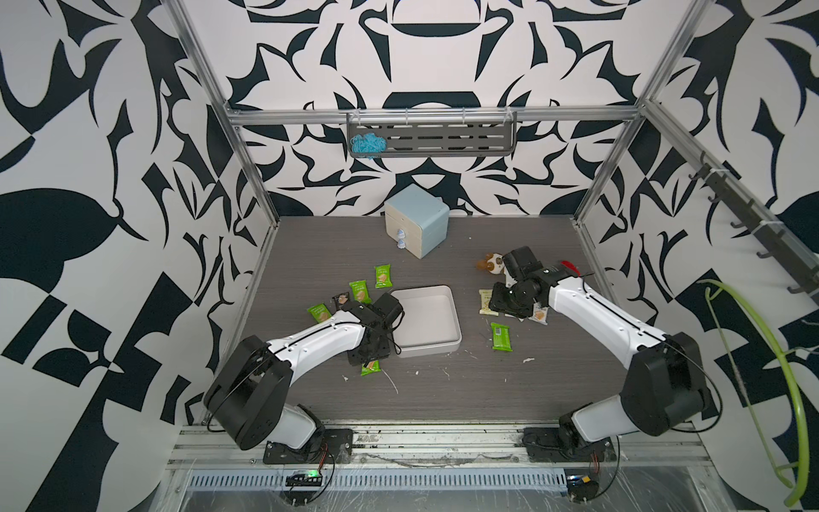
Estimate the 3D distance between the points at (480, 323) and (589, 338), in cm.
43.1
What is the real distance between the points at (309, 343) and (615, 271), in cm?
101.5
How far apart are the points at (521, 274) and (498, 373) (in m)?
0.334
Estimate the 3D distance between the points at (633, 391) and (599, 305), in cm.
13.2
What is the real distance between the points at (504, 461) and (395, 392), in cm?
29.5
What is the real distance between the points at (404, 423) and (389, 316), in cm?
29.4
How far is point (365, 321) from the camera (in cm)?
61.3
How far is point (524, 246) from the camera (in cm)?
70.2
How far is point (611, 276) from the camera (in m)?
1.103
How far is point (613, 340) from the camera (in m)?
0.494
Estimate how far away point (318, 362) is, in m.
0.526
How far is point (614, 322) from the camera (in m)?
0.499
